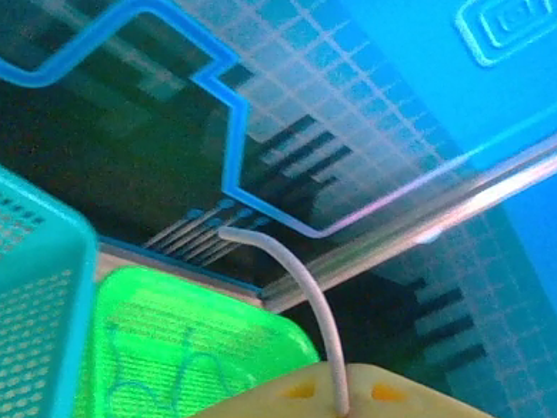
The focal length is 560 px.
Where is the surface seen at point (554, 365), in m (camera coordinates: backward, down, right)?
(-0.684, 0.202, 0.354)

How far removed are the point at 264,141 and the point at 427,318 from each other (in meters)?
0.376

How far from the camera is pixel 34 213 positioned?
20.28 inches

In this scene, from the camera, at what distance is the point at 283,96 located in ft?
1.907

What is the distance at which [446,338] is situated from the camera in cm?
78.2

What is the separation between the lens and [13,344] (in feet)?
1.597

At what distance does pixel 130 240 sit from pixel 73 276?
0.792ft

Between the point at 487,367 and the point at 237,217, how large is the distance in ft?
1.297

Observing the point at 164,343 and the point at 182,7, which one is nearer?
the point at 182,7

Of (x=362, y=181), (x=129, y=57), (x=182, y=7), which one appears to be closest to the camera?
(x=182, y=7)

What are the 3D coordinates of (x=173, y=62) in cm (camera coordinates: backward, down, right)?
(-51.4, -13.4, -9.5)

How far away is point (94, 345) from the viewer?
19.44 inches

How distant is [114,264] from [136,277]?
13.7 centimetres

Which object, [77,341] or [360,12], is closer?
[77,341]

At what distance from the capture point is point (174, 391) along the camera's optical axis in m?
0.670

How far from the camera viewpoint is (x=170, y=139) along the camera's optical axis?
1.973 feet

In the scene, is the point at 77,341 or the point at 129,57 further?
the point at 129,57

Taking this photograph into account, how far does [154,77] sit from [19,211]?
0.168 metres

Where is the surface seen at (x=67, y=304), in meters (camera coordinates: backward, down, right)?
(-0.492, 0.081, -0.177)

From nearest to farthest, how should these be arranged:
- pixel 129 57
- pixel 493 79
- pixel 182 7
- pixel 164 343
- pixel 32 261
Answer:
pixel 182 7, pixel 129 57, pixel 32 261, pixel 493 79, pixel 164 343

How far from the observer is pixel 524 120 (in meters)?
0.704

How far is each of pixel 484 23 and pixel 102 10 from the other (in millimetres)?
366

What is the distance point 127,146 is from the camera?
598 mm
